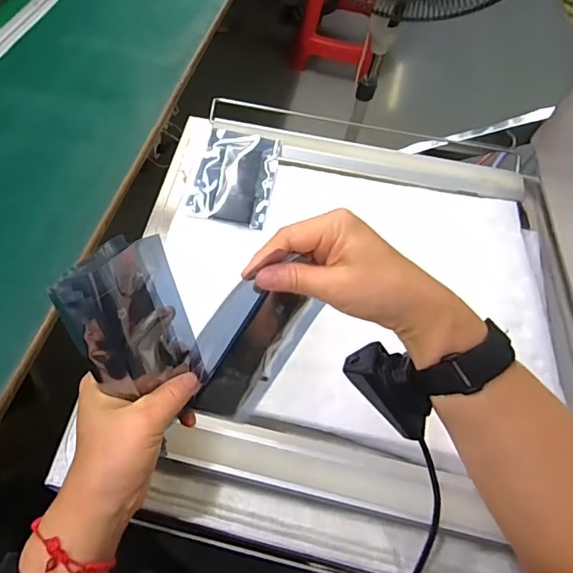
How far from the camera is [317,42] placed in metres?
1.72

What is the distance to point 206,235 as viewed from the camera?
52.2 centimetres

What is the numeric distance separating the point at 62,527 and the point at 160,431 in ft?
0.26

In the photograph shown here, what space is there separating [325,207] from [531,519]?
356 mm

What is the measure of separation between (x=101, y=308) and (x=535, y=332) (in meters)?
0.43

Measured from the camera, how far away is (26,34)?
2.134 feet

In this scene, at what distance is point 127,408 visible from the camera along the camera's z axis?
30.9 centimetres

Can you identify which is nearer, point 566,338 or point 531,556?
point 531,556

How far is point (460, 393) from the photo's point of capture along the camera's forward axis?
0.35m

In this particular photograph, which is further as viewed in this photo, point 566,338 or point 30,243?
point 566,338

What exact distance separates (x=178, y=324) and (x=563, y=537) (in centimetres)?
26.5

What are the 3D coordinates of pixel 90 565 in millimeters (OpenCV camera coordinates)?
(-122, 167, 292)

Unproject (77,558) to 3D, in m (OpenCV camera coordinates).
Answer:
(-0.129, 0.161, 0.287)

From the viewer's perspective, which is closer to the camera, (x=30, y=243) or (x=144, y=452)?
(x=144, y=452)

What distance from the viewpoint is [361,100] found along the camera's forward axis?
1.22 metres

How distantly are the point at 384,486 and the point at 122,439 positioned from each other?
0.23 metres

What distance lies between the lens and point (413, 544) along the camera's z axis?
430mm

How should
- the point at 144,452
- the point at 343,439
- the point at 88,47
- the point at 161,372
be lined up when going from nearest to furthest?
1. the point at 144,452
2. the point at 161,372
3. the point at 343,439
4. the point at 88,47

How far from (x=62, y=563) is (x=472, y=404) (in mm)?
275

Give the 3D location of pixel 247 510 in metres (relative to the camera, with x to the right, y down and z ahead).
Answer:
(-0.040, 0.186, 0.425)

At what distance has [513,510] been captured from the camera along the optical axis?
0.35 meters

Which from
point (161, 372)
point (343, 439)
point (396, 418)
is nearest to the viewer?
point (161, 372)

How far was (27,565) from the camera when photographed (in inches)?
11.29
